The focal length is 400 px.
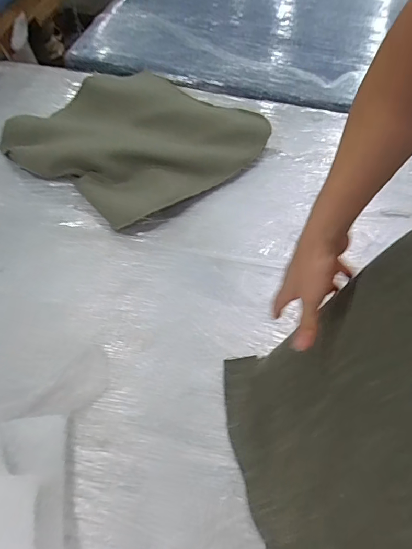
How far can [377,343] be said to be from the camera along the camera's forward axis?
41.2 cm

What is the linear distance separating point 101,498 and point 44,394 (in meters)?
0.189

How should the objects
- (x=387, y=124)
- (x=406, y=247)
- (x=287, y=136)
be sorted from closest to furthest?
(x=387, y=124)
(x=406, y=247)
(x=287, y=136)

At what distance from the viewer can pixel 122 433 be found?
637mm

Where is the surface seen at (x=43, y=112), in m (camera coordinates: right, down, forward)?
(-0.392, -0.400, 1.076)

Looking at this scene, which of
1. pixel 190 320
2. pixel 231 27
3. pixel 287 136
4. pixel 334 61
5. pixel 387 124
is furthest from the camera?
pixel 231 27

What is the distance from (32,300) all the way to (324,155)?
26.93 inches

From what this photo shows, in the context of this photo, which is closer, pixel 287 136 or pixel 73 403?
pixel 73 403

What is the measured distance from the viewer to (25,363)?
72.5 cm

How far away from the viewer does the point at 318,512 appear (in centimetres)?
46.8

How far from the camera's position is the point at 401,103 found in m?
0.330

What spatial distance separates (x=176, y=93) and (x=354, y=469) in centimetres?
91.4

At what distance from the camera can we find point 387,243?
2.507ft

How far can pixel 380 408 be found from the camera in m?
0.401

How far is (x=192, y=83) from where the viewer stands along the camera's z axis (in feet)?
3.529

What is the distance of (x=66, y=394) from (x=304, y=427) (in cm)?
38.9

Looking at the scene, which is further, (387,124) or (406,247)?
(406,247)

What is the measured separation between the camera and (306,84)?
3.350ft

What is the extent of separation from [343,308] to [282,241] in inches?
13.39

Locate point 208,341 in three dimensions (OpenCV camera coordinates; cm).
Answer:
(0.9, 11.9, 70.1)

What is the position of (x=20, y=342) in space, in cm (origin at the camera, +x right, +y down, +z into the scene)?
(-31.7, 12.2, 75.1)

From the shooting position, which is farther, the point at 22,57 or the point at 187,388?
the point at 22,57

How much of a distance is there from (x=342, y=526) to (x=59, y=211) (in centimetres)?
77.3
